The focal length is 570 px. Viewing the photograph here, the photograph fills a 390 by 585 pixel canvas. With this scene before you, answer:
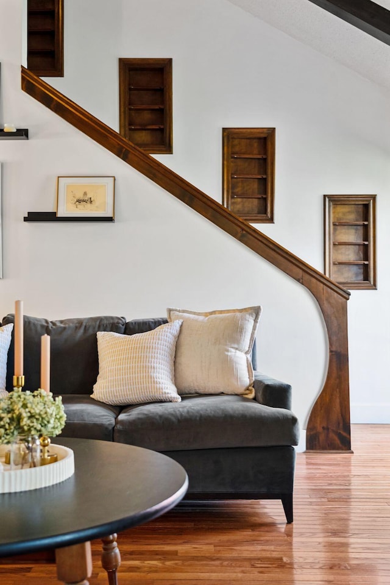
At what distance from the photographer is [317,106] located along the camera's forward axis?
17.1 feet

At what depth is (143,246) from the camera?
12.3 ft

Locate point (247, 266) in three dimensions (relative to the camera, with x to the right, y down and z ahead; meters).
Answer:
(0.34, -0.17, 3.72)

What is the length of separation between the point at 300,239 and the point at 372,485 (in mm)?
2667

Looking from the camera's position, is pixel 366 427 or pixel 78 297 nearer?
pixel 78 297

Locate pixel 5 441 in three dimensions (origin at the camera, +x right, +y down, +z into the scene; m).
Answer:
(-0.45, 0.36, 1.37)

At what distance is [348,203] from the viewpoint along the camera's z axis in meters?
5.16

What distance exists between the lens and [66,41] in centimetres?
524

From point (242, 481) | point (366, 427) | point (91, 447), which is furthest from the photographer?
point (366, 427)

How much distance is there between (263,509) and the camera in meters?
2.62

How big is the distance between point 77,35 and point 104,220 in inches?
97.5

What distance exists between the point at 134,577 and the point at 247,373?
4.11 feet

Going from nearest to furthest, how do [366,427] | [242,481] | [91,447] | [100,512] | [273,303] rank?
[100,512] < [91,447] < [242,481] < [273,303] < [366,427]

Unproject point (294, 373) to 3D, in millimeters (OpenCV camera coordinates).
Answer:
(632, 519, 3668)

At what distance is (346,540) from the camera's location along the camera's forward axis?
222 centimetres

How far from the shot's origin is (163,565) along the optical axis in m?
2.03

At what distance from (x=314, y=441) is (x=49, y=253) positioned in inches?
81.3

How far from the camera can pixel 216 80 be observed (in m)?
5.22

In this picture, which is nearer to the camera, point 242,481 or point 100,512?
point 100,512

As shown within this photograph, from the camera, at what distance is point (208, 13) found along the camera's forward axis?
206 inches

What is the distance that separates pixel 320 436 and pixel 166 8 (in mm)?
4001

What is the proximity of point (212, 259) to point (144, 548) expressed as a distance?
6.50ft

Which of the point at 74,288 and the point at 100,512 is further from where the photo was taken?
the point at 74,288
